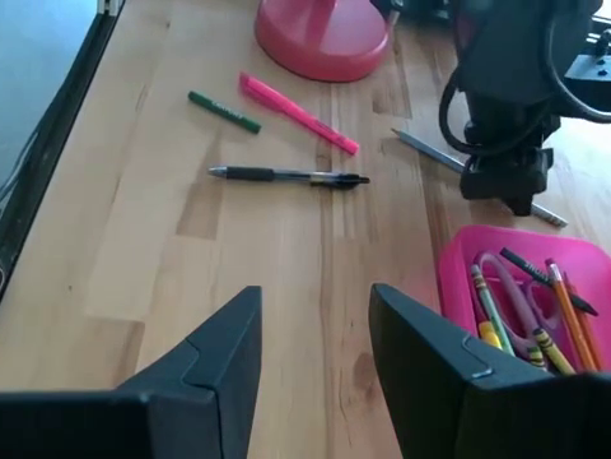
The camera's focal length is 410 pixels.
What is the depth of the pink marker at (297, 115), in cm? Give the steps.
Physical size: about 13.3 cm
Opposite edges: (240, 79), (356, 153)
Apparent size = sqrt((356 - 240)^2 + (153 - 79)^2) = 138 px
Depth = focal length * physical size / apparent size = 410 * 13.3 / 138 = 39.5 cm
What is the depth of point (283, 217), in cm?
33.7
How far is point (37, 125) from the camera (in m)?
0.337
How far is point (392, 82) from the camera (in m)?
0.448
